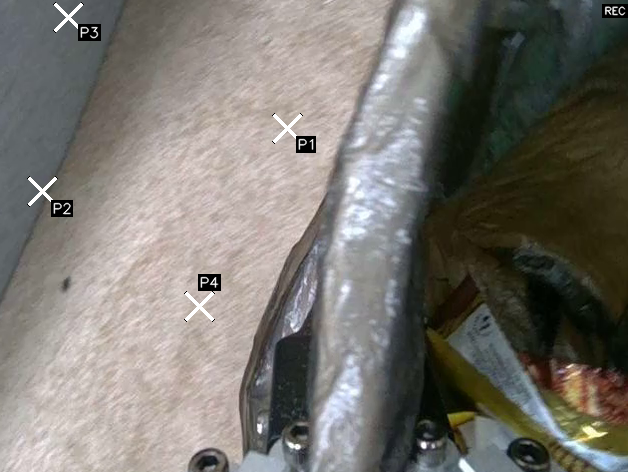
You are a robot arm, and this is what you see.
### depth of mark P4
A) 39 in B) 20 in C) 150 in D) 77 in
B

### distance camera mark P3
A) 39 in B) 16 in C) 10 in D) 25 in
D

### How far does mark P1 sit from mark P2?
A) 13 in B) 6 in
A

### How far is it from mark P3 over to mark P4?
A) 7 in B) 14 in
B

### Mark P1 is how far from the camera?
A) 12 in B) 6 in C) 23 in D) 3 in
C

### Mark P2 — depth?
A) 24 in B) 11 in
A

